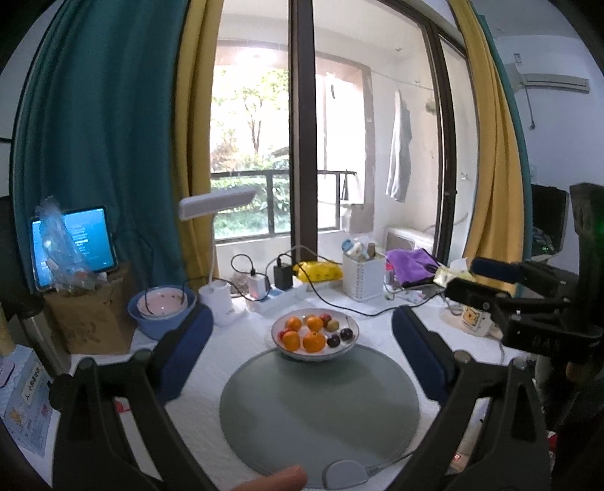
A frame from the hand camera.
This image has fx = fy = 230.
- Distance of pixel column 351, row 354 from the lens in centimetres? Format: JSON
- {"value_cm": 40.4}
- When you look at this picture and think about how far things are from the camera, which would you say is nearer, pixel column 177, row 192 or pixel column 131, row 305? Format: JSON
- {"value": "pixel column 131, row 305"}
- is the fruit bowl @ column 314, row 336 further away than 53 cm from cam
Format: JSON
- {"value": false}
